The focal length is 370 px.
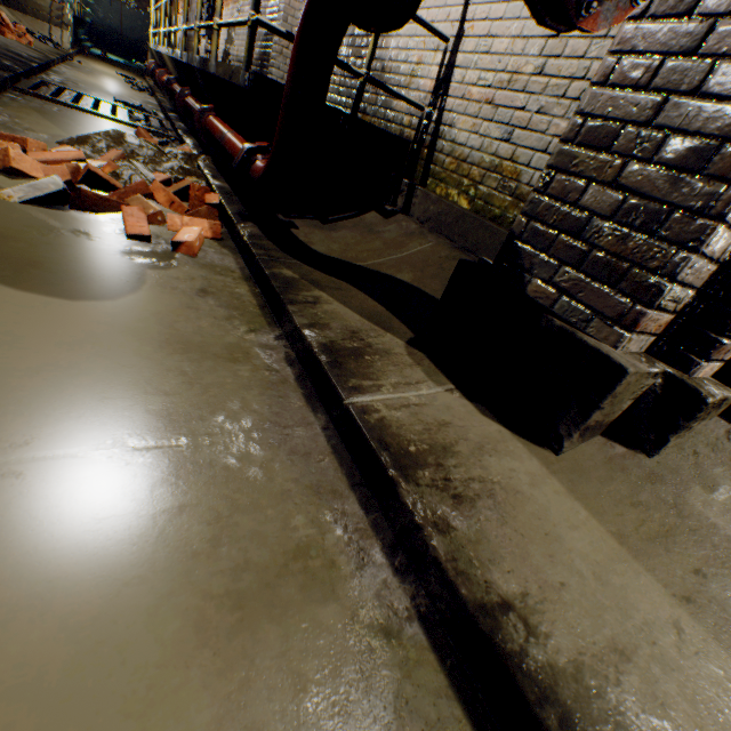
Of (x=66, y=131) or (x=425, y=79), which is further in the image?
(x=66, y=131)

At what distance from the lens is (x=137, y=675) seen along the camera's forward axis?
64 cm

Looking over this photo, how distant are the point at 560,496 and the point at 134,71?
57.6 ft

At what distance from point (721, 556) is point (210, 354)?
180 cm

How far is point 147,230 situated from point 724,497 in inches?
111

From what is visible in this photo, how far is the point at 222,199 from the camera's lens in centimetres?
286

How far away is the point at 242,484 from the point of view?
3.32ft

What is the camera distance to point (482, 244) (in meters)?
2.45

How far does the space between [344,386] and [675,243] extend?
115cm

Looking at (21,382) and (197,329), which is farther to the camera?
(197,329)

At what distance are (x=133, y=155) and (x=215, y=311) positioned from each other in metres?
2.46

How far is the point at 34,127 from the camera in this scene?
3.14 metres

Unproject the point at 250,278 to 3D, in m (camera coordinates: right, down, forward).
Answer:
(-0.67, -0.51, 2.14)

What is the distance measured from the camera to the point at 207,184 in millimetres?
3285

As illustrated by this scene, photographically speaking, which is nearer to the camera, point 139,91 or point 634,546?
point 634,546

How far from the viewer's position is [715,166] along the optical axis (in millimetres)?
1053

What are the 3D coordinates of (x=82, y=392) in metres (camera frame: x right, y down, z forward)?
(-0.83, 0.08, 1.08)

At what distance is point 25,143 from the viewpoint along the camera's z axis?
2.50 m

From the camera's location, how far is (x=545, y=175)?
1474mm

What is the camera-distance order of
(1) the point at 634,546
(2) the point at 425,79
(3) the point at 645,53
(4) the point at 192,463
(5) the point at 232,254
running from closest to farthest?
(4) the point at 192,463, (1) the point at 634,546, (3) the point at 645,53, (5) the point at 232,254, (2) the point at 425,79

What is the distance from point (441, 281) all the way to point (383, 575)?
176 centimetres

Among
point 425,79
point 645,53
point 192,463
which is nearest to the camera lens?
point 192,463

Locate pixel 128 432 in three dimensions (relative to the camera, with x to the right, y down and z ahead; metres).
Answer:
(-0.66, 0.19, 1.02)
